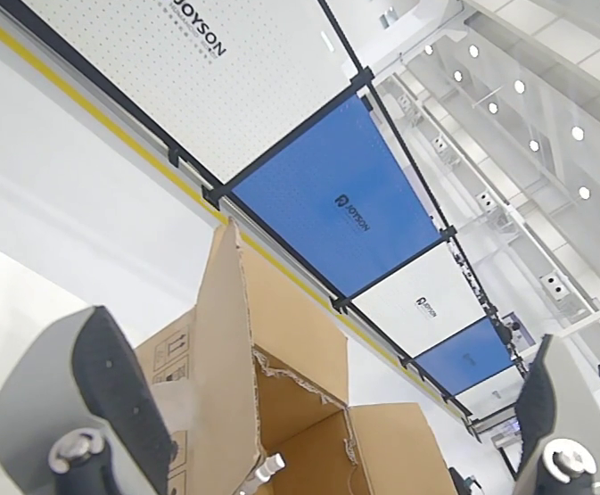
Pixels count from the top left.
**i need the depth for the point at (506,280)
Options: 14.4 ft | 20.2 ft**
20.2 ft

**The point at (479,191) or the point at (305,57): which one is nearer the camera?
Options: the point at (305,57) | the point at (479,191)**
the point at (305,57)

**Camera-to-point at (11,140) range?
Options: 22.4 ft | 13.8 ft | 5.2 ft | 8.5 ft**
5.2 ft

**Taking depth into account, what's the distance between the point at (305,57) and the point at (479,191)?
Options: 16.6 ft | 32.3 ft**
16.6 ft

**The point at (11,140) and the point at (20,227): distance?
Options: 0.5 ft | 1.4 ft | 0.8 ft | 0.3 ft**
1.4 ft

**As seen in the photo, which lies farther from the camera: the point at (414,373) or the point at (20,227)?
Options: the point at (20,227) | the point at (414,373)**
the point at (414,373)

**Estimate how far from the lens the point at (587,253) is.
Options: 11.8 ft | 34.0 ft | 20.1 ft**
20.1 ft

